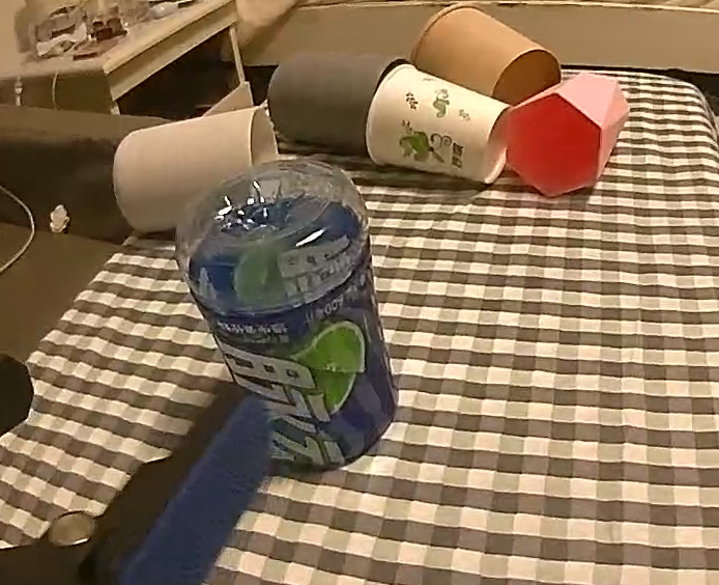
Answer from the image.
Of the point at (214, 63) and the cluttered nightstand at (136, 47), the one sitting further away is the point at (214, 63).
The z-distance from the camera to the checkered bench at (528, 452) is 25 centimeters.
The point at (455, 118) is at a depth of 38 centimeters.
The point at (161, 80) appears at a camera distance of 132 centimeters.
